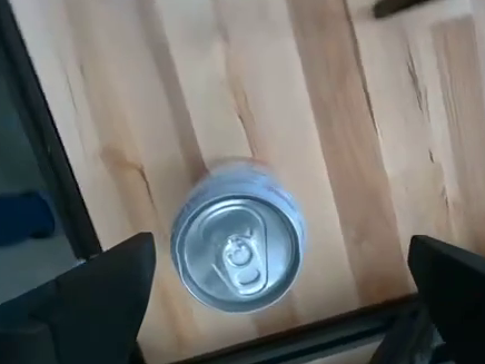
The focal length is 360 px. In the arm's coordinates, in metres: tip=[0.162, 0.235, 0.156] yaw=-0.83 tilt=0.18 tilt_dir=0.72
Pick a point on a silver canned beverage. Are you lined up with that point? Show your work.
Silver canned beverage: at (239, 224)
Spot straight below the gripper: (281, 210)
Error right in the image ≈ -0.018 m
Error up in the image ≈ -0.006 m
Image right, in the arm's axes = (cos(yaw), sin(yaw)) = (cos(-0.83), sin(-0.83)) = (0.675, -0.738)
Image up, in the arm's axes = (-sin(yaw), cos(yaw)) = (0.738, 0.675)
Move = error right × image right + error up × image up = -0.018 × (0.675, -0.738) + (-0.006) × (0.738, 0.675) = (-0.017, 0.009) m
Goal = tip + move = (0.162, 0.235) + (-0.017, 0.009) = (0.145, 0.244) m
Distance to move = √((-0.017)² + 0.009²) = 0.019 m
Lined up (within 0.02 m)? 0.019 < 0.02, so yes
